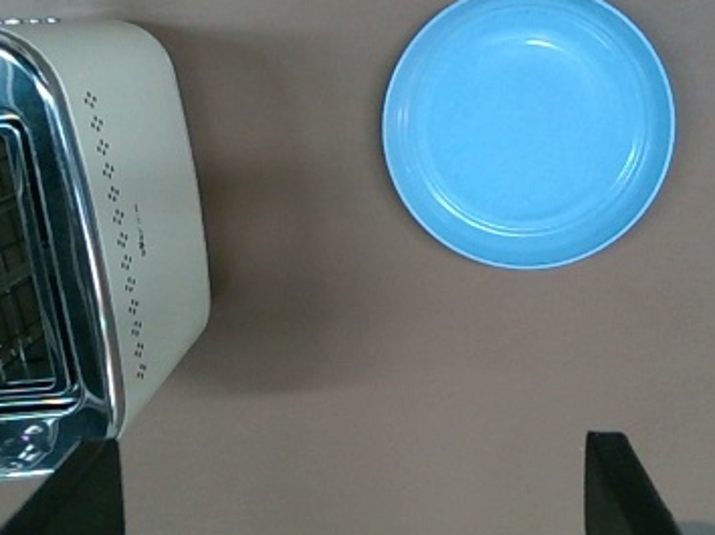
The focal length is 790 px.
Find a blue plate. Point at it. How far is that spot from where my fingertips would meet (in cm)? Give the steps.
Where the fingertips would meet: pixel (359, 449), depth ~ 16.4 cm
Blue plate: pixel (530, 110), depth ~ 54.9 cm
Ahead = object depth - fingertip depth = 54.9 - 16.4 = 38.5 cm
Right of the fingertips ~ 9.6 cm
Down from the fingertips ~ -9.3 cm
Total distance = sqrt(ahead**2 + right**2 + down**2) = sqrt(38.5**2 + 9.6**2 + (-9.3)**2) = 40.8 cm
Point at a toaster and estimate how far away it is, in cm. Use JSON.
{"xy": [45, 124], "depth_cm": 39.1}
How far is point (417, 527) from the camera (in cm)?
62.6
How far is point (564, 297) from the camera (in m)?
0.58
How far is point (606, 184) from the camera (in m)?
0.55
